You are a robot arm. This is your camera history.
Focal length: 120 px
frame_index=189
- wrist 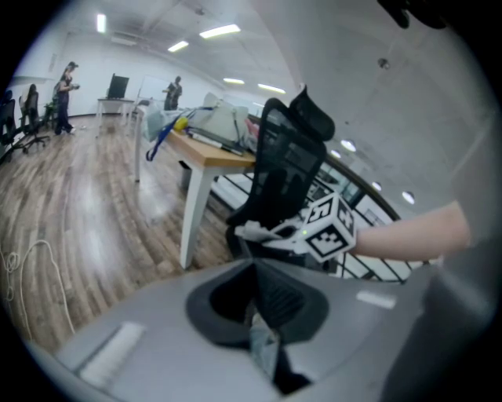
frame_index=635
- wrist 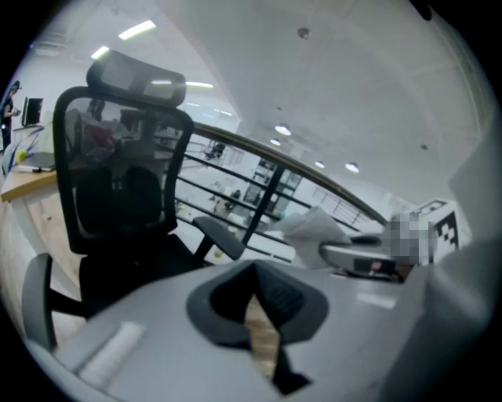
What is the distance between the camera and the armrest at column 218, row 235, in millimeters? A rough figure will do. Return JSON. {"result_mm": 416}
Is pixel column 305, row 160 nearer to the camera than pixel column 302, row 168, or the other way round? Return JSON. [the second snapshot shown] {"result": "pixel column 302, row 168"}
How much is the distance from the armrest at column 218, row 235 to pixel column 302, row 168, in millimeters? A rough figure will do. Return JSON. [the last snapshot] {"result_mm": 611}
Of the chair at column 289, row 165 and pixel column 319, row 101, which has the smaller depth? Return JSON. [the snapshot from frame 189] {"result": "chair at column 289, row 165"}
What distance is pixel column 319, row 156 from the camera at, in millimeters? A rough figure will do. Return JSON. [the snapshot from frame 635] {"result_mm": 5046}
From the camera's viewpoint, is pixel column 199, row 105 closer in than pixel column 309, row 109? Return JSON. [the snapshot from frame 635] {"result": false}
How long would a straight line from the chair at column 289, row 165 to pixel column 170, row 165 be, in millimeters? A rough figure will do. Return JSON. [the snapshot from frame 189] {"result_mm": 1737}
